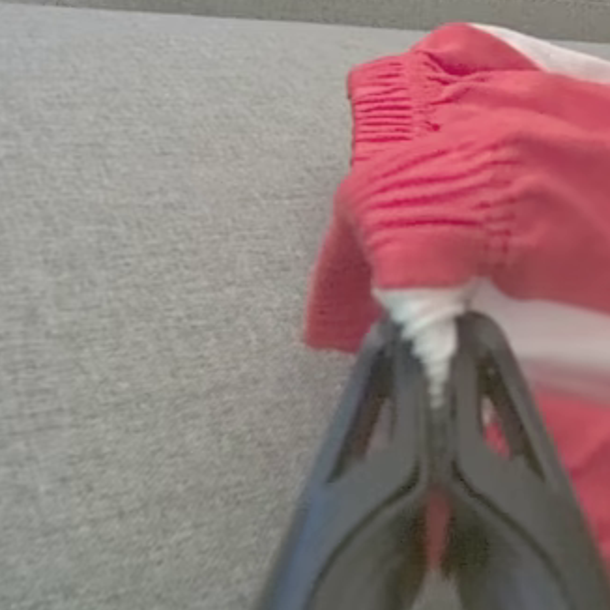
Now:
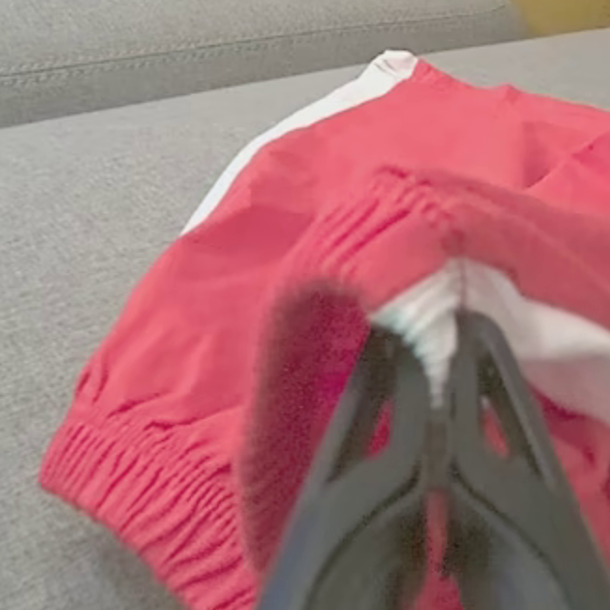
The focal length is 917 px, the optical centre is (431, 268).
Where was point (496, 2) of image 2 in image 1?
out of view
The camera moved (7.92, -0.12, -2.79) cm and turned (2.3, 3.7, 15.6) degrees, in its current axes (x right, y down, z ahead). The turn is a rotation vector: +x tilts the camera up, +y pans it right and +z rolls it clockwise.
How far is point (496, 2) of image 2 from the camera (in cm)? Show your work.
Match in image 1: out of view, so can't triangulate
Depth by eye ≈ 76.5 cm
